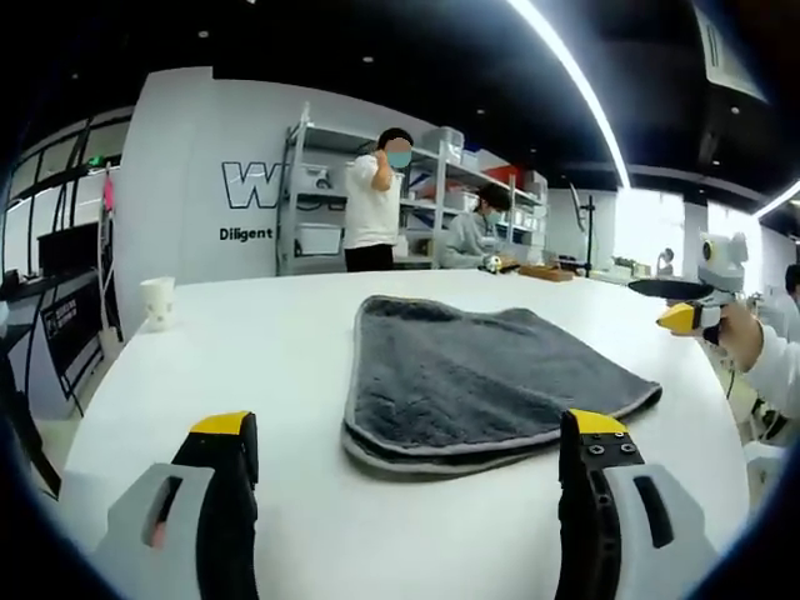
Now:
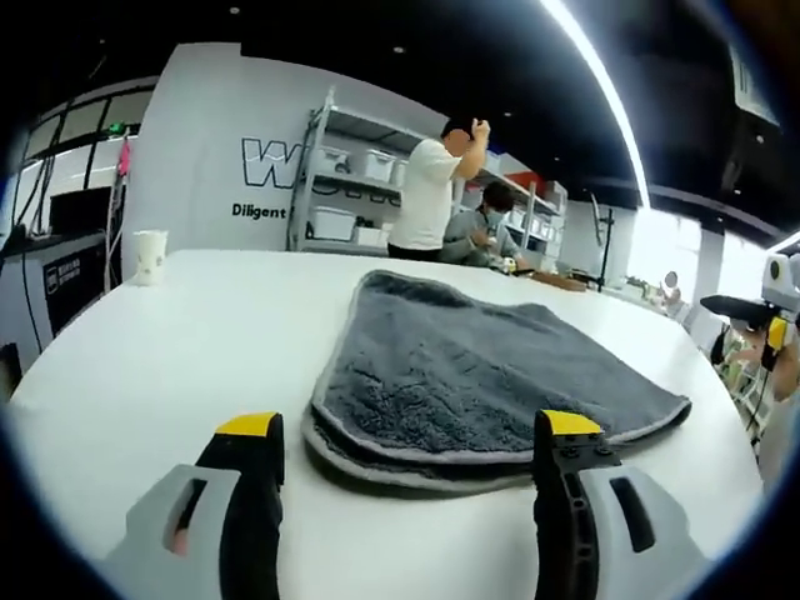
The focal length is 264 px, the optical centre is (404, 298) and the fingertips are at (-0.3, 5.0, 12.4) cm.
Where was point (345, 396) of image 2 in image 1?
[369, 415]
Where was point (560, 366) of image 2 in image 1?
[542, 367]
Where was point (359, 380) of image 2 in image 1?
[377, 402]
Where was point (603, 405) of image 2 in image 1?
[576, 398]
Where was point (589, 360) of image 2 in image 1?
[569, 358]
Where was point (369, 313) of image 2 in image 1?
[372, 338]
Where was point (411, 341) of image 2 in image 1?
[413, 363]
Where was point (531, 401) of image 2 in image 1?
[512, 402]
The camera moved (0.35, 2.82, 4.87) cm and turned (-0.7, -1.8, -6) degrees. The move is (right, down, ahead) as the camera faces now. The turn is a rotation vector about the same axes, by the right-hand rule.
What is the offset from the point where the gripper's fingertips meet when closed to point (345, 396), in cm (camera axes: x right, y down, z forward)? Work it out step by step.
Match in image 1: (369, 415)
Lens distortion: too large to triangulate
Depth ~ 14.5 cm
Right of the camera ~ -3.5 cm
Down from the camera ~ 5.8 cm
From the fingertips = (right, down, depth) - fingertips = (-3.5, 5.8, 14.5) - (-0.3, 5.0, 12.4) = (-3.2, 0.8, 2.1) cm
If I closed now, would that point be between the fingertips? no
